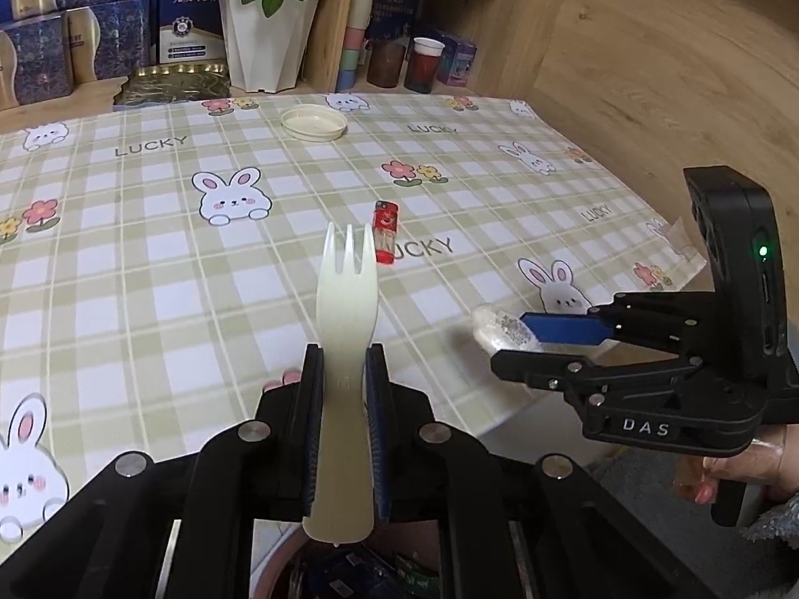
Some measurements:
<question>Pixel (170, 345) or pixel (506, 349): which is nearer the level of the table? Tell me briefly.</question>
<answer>The one that's lower is pixel (170, 345).</answer>
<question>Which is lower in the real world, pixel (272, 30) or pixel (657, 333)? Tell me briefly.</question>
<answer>Of pixel (272, 30) and pixel (657, 333), pixel (272, 30) is lower.</answer>
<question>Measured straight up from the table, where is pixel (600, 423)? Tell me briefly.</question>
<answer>Measured up from the table, pixel (600, 423) is at 120 millimeters.</answer>
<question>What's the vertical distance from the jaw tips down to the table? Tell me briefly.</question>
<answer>The tool tip's height over the table is 125 millimeters.</answer>
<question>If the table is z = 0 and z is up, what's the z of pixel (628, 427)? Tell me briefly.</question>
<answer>Relative to the table, the height of pixel (628, 427) is 126 millimeters.</answer>
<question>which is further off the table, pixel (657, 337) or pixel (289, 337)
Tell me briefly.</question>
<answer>Of pixel (657, 337) and pixel (289, 337), pixel (657, 337) is higher.</answer>
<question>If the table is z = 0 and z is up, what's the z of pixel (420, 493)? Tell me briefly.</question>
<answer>Relative to the table, the height of pixel (420, 493) is 167 millimeters.</answer>
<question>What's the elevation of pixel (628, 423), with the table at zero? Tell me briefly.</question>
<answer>Pixel (628, 423) is 128 millimeters above the table.</answer>
